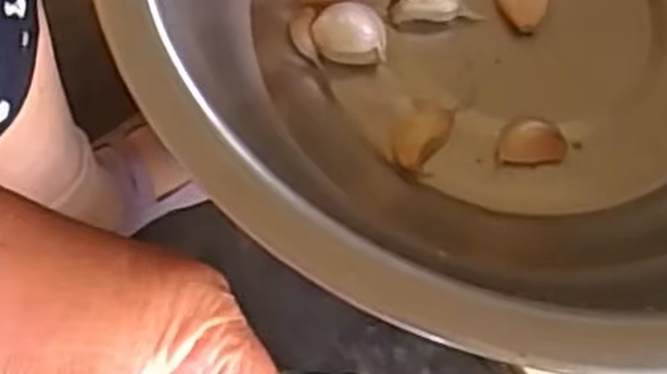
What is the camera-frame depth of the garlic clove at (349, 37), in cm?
32.7
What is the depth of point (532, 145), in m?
0.314
